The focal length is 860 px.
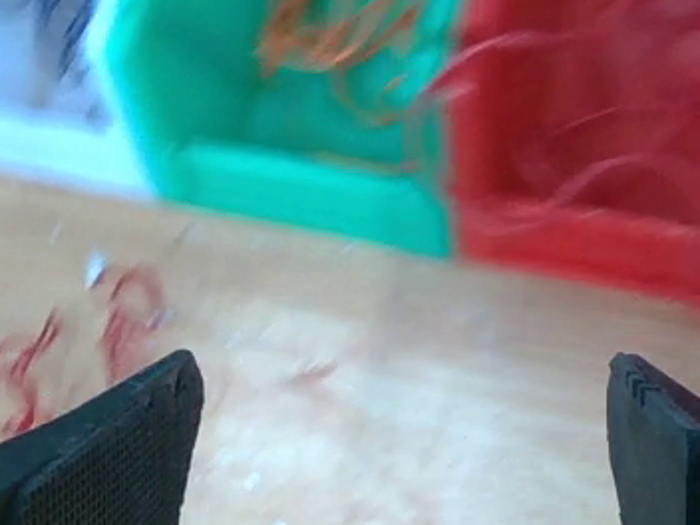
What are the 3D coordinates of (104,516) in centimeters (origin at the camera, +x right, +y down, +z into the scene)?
(-3.0, 3.1, 10.9)

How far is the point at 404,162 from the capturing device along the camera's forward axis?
1.072 feet

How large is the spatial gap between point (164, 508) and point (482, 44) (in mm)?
160

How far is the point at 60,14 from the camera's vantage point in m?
0.402

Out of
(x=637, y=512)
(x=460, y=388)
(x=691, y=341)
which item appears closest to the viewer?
(x=637, y=512)

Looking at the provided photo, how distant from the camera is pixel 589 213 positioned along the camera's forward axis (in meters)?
0.252

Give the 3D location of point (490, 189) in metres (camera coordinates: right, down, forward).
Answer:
(0.044, -0.022, 0.263)

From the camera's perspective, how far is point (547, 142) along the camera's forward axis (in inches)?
11.95

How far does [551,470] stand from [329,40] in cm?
18.7

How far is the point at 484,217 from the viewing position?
264mm

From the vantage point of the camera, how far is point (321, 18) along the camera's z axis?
1.139 feet

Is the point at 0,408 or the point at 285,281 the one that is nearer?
the point at 285,281

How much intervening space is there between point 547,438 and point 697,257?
0.280 ft

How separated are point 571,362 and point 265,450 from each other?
12.2 cm

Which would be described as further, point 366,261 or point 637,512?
point 366,261

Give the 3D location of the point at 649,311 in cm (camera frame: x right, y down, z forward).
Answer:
(10.2, 1.7, 28.2)

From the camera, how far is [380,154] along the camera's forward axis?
0.332 metres

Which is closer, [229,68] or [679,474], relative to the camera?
[679,474]

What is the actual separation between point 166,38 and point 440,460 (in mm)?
176

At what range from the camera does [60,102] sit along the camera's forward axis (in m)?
0.402

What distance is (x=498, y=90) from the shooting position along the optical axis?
0.255 m

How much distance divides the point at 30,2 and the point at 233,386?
7.76 inches

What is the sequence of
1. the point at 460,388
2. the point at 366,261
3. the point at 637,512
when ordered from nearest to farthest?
1. the point at 637,512
2. the point at 460,388
3. the point at 366,261
